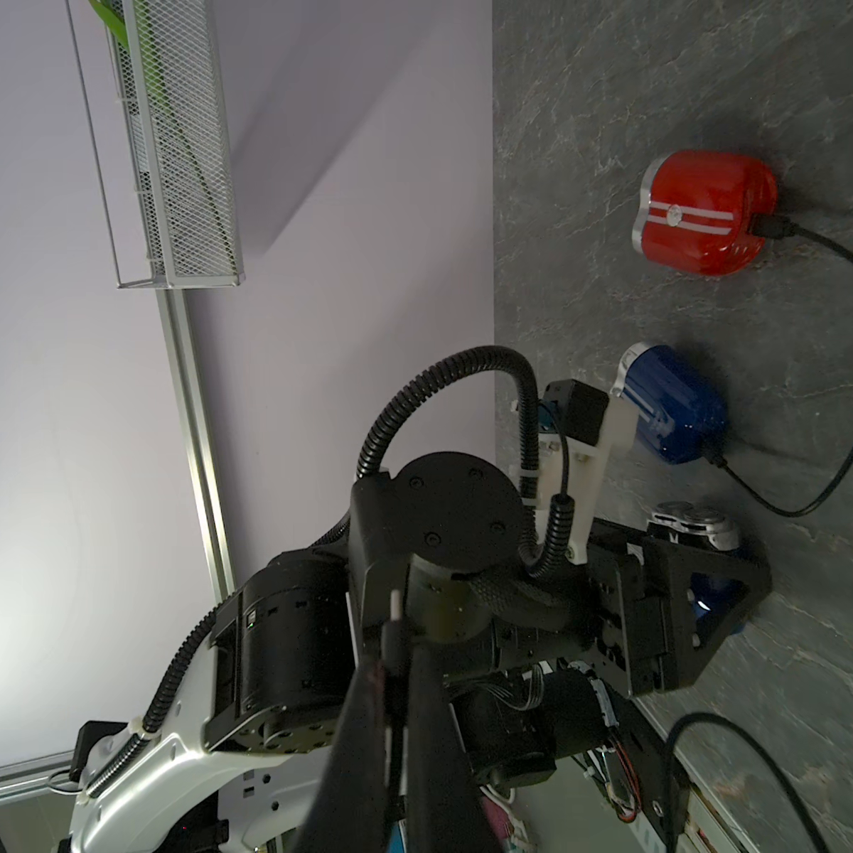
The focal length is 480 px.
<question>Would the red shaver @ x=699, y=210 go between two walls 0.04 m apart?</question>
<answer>No</answer>
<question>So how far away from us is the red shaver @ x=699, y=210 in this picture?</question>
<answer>0.243 m</answer>
